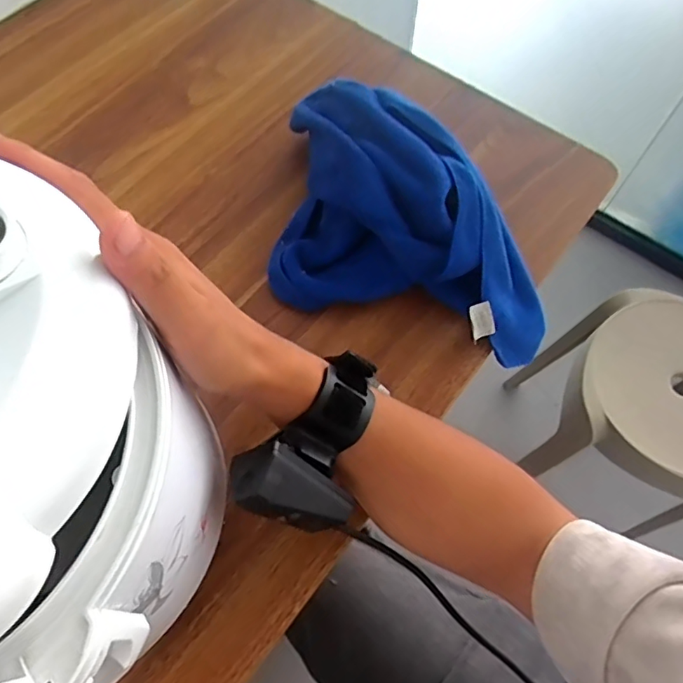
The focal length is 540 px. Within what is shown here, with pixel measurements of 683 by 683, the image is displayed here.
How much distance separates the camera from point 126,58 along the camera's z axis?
55.7 centimetres

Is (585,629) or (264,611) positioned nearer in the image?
(585,629)

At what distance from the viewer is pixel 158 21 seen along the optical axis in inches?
22.90

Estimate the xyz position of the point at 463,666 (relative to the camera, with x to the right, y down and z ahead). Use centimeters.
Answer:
(10.6, 28.3, 46.9)

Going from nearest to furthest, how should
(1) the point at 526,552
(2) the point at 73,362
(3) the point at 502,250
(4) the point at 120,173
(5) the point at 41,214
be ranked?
(2) the point at 73,362 → (5) the point at 41,214 → (1) the point at 526,552 → (3) the point at 502,250 → (4) the point at 120,173

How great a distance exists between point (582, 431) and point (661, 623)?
462 millimetres

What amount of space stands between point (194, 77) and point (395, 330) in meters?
0.344

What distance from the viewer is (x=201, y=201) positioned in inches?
18.59

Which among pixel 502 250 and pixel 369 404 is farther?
pixel 502 250

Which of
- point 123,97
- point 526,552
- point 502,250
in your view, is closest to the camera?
point 526,552

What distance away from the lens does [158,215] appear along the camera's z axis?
1.505ft

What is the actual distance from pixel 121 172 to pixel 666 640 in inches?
20.03

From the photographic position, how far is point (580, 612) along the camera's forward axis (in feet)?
0.955

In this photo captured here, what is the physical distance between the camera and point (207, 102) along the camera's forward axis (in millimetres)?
527

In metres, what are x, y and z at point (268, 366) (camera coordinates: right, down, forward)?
(-0.037, 0.013, 0.272)

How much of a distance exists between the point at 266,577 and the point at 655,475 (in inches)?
21.94

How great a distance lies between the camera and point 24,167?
228 millimetres

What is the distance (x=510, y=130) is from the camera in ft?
1.750

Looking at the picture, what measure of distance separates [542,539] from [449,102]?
1.425 feet

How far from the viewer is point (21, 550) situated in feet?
0.508

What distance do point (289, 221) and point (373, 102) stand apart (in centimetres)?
11.6

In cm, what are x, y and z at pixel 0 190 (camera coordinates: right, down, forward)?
(-13.0, -5.8, 20.5)
